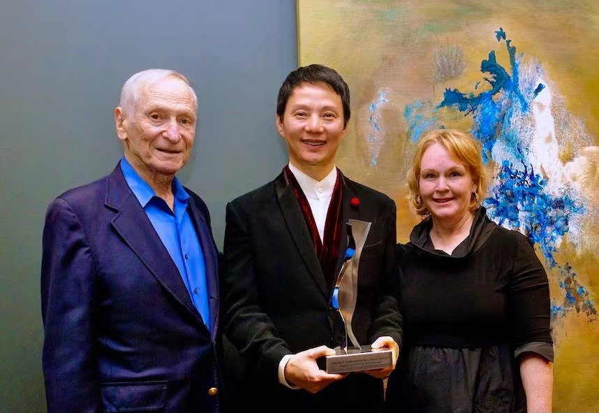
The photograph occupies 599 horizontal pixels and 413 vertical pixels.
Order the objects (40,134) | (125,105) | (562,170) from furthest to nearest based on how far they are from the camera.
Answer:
(562,170) > (40,134) > (125,105)

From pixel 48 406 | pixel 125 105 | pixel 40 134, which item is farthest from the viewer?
pixel 40 134

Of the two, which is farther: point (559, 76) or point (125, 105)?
point (559, 76)

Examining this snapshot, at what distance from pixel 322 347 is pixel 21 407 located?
1.16m

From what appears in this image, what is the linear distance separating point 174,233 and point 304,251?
0.37 metres

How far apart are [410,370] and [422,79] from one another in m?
1.13

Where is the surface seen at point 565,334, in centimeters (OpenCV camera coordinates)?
(107, 52, 230)

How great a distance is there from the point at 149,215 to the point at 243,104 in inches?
28.1

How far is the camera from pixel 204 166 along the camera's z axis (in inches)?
83.4

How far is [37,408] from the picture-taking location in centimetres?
194

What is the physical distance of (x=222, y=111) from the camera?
2.12m

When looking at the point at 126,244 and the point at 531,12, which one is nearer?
the point at 126,244

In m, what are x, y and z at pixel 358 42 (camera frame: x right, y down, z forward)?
(0.22, -0.62, 2.17)

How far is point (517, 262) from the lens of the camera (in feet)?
5.60

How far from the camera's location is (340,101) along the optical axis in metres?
1.76

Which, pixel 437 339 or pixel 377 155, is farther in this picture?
pixel 377 155

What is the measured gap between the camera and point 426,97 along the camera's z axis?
2.24 meters

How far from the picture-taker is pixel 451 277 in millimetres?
1722

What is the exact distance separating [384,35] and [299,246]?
100cm

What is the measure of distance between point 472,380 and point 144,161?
1122 mm

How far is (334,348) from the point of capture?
1612 mm

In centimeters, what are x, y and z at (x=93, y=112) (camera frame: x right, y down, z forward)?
(-73, -33, 202)

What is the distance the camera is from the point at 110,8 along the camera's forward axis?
2.03 m
